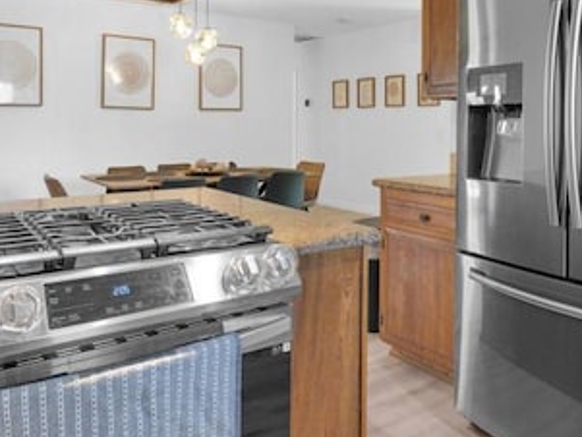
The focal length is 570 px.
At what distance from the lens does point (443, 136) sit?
22.5ft

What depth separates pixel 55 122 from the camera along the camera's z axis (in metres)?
5.69

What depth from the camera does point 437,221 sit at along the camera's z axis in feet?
8.85

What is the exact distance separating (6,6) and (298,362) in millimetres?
5267

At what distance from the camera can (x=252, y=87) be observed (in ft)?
23.2

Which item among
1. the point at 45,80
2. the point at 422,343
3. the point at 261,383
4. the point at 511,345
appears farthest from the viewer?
the point at 45,80

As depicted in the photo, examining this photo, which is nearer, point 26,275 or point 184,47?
point 26,275

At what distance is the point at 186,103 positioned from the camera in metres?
6.52

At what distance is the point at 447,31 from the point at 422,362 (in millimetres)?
1657

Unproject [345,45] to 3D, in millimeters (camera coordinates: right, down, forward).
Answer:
(789, -2540, 8154)

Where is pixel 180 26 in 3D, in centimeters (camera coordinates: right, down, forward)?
(-87, -151, 434)

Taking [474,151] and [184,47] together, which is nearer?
[474,151]

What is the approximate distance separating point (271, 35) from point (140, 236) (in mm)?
6364

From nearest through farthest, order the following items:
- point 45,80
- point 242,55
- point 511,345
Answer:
point 511,345 → point 45,80 → point 242,55

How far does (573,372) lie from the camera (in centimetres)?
191

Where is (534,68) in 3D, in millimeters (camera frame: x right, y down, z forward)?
(808, -502, 1877)

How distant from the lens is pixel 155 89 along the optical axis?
6265 mm

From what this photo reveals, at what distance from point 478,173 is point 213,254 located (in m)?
1.31

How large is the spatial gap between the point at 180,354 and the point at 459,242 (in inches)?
56.8

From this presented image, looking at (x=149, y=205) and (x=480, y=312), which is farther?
(x=480, y=312)

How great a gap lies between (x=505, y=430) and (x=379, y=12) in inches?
217

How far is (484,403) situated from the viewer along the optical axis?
2266mm

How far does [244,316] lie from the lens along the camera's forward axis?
1.27 meters
